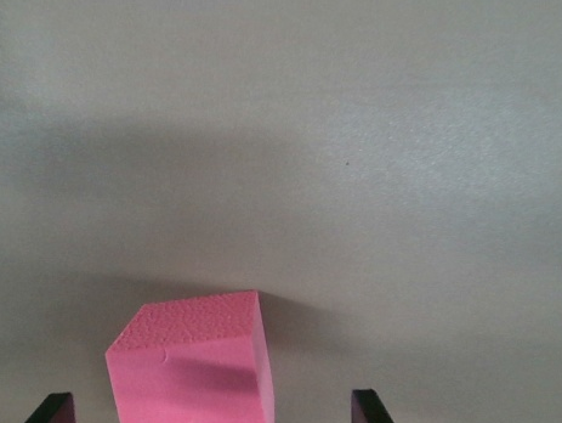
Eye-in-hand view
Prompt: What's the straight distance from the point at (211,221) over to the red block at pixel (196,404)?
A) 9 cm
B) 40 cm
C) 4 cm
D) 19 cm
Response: A

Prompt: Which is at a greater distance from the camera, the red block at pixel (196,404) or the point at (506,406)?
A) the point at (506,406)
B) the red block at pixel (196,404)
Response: A

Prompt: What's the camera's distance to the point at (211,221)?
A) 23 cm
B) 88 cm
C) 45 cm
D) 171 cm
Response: A

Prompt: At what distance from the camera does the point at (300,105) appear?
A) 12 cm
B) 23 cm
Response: B

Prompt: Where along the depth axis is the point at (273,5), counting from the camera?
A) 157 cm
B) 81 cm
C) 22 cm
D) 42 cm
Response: C

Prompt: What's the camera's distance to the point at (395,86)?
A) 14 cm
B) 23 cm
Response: B

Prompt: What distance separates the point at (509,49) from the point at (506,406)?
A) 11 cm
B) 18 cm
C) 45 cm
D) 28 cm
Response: B

